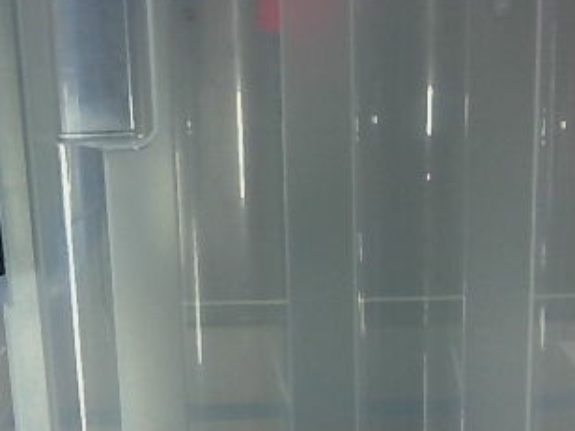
(1) Point (10, 142) is how far from the camera in centimetres?
Solution: 28.8 centimeters or so.
(2) Point (42, 155) is how far from the camera in centimetres?
Solution: 30.3 centimeters or so.
(3) Point (15, 47) is how far from the camera in centimetres?
Solution: 28.3 centimeters or so.
(4) Point (28, 47) is how far from the camera in centimetres?
Solution: 28.9 centimeters or so.
(5) Point (42, 187) is how far from the camera in centimetres?
Solution: 30.3 centimeters or so.
(6) dist point (15, 47) to point (28, 47) in centimetres?
Solution: Roughly 0.6 centimeters in a straight line.
